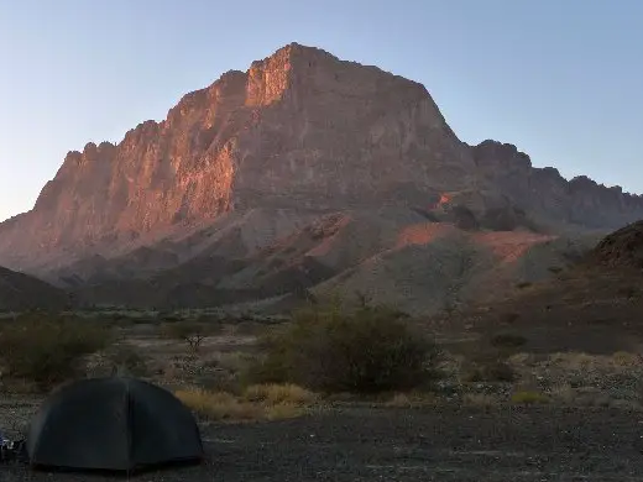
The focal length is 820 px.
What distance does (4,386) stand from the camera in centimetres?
2476

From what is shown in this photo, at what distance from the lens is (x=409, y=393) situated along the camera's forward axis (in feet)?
69.6

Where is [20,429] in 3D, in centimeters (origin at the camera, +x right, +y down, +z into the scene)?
(-564, 353, 1533)

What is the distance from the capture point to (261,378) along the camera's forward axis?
23917mm

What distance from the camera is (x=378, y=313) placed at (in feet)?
72.8

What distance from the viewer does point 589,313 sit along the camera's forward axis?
53.4 metres

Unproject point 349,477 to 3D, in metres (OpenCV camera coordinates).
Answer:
(0.36, 3.11, 10.88)

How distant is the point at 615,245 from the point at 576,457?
60.1 metres

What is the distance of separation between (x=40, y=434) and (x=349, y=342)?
36.4 ft

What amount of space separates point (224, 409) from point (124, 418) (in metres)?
6.84

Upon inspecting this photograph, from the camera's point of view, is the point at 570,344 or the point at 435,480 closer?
the point at 435,480

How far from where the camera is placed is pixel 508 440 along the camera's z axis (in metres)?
14.2

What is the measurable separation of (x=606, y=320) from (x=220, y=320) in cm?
3316

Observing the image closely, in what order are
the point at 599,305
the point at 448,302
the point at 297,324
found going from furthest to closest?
the point at 448,302
the point at 599,305
the point at 297,324

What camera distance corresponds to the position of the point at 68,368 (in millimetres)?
26139

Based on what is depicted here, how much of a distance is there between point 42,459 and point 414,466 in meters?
5.14

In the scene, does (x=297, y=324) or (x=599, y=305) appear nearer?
(x=297, y=324)

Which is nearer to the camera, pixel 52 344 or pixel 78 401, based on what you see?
pixel 78 401

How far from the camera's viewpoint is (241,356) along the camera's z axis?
3767 centimetres

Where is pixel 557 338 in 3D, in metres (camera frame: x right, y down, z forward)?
(13.44, 5.54, 47.52)

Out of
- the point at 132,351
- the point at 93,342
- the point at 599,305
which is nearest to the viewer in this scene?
the point at 93,342

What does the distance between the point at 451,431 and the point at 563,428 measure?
2.21m

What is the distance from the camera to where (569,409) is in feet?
61.8
